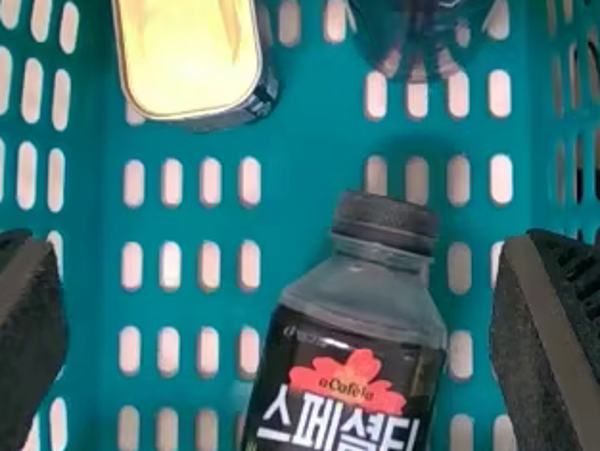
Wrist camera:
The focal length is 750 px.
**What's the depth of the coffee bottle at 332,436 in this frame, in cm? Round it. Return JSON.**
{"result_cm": 25}

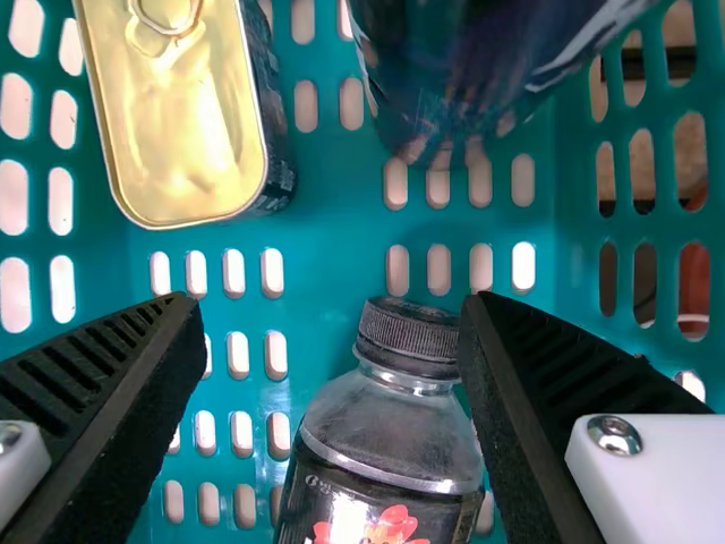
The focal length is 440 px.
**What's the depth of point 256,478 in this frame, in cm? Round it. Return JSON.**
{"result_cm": 21}

